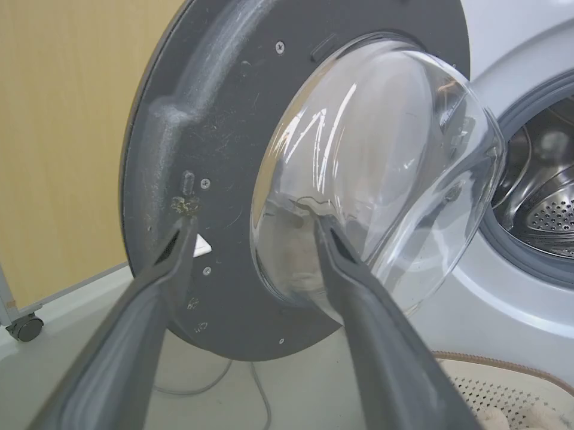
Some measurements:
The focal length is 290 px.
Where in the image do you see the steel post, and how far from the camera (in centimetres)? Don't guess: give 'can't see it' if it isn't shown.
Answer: can't see it
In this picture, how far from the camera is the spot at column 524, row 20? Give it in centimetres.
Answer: 39.5 cm
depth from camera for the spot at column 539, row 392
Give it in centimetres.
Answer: 53.7 cm
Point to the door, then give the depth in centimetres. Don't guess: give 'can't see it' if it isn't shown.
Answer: column 216, row 131, 19.5 cm
